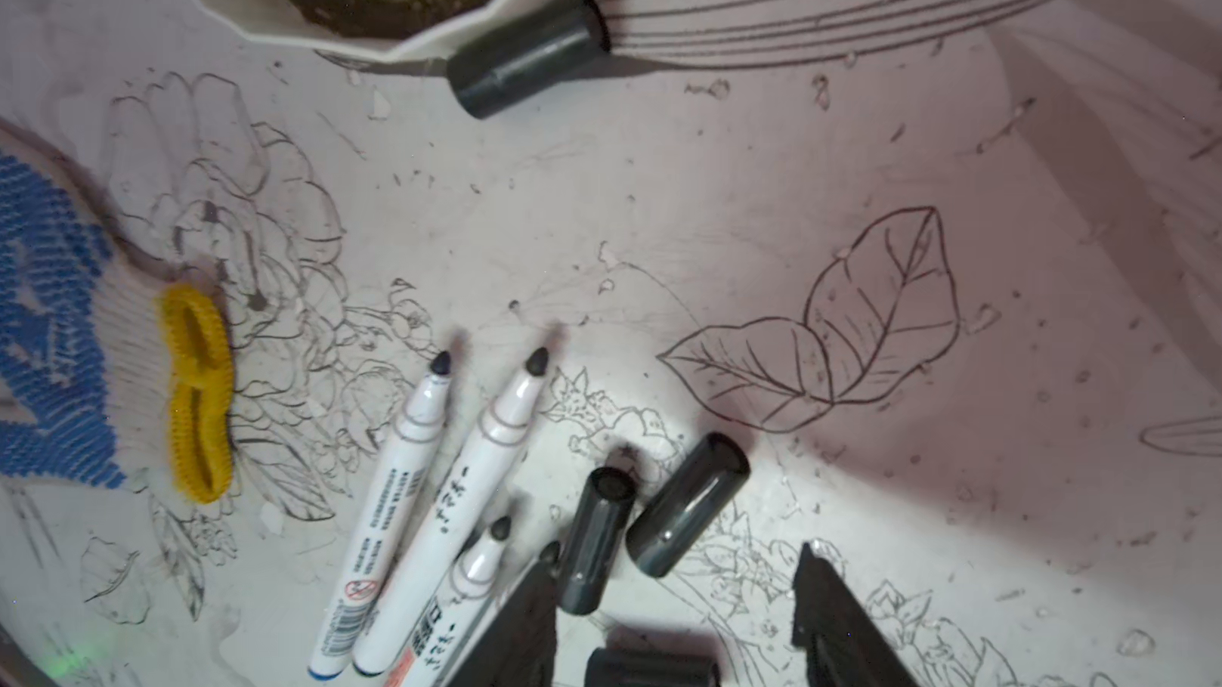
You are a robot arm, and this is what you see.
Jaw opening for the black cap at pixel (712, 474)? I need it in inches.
0.5 inches
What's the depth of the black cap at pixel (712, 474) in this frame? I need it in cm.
11.4 centimeters
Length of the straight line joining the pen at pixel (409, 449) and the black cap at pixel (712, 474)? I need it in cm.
8.3 centimeters
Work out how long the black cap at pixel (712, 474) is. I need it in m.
0.037 meters
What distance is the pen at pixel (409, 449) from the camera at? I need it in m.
0.137 meters
